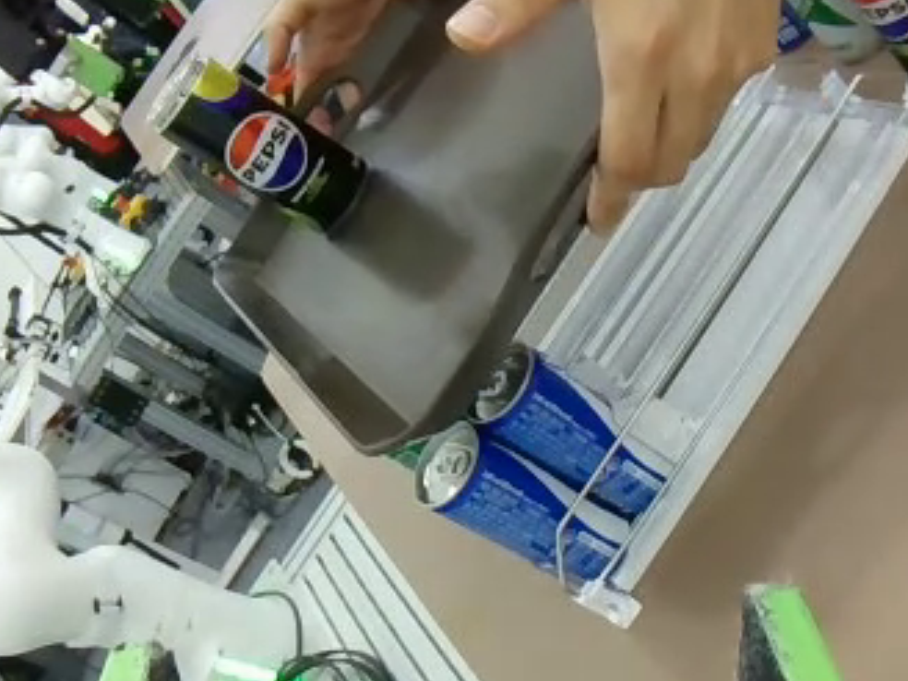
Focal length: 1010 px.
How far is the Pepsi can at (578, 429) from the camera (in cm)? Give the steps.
Actual span ~ 4.8 cm
Edge pixels: (548, 470), (599, 402)
Span in pixels = sqrt((599 - 548)**2 + (470 - 402)**2) = 85 px
Depth = focal length * actual span / span in pixels = 1010 * 4.8 / 85 = 57.0 cm
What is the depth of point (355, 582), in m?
1.074
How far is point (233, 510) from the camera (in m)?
3.121
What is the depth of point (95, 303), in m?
2.529
